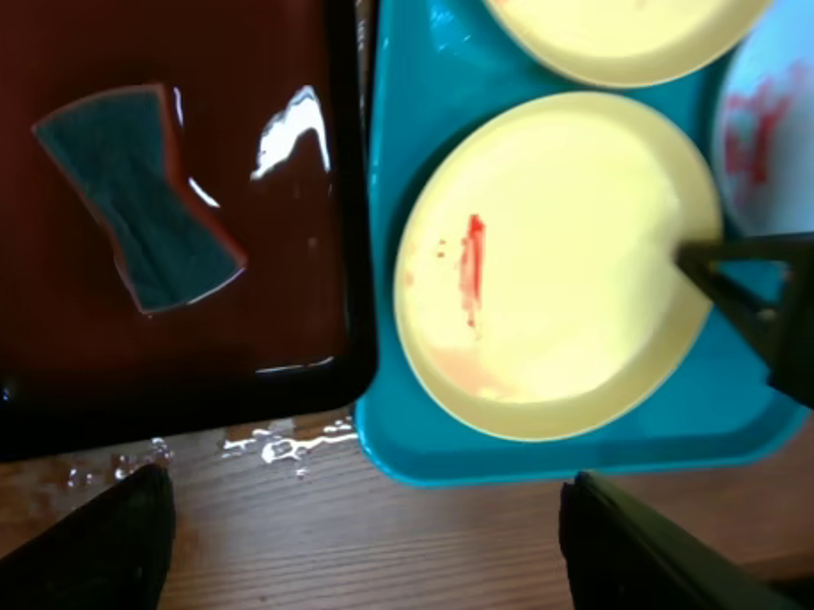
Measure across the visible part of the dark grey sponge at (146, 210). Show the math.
True size ≈ 9.2 cm
Edges: (90, 95), (191, 303)
Size in pixels = √((191 − 90)² + (303 − 95)²) = 231 px
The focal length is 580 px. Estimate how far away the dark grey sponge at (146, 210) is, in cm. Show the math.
Depth = focal length × true size / size in pixels = 580 × 9.2 / 231 = 23.1 cm
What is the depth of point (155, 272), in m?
0.249
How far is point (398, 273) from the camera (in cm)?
28.3
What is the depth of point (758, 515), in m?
0.406
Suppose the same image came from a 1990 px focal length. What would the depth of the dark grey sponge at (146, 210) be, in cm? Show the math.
Depth = focal length × true size / size in pixels = 1990 × 9.2 / 231 = 79.3 cm
